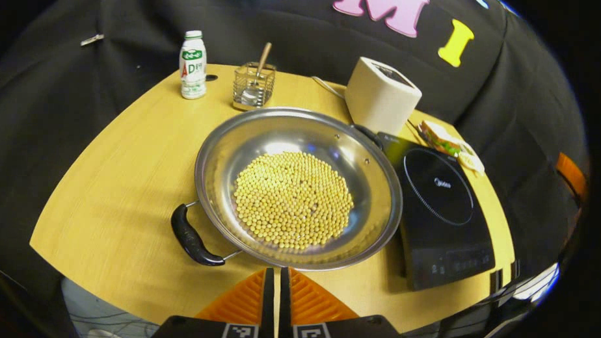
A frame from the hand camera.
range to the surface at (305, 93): 23.5 inches
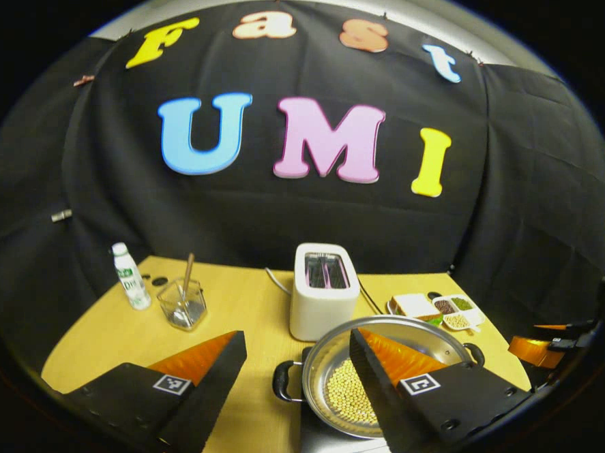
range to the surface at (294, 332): 16.0 inches
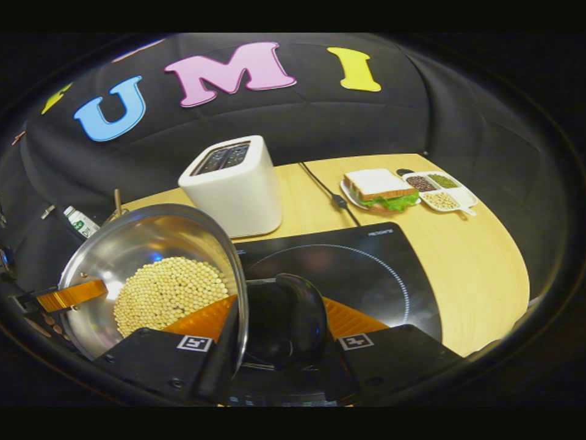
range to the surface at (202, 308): 4.0 inches
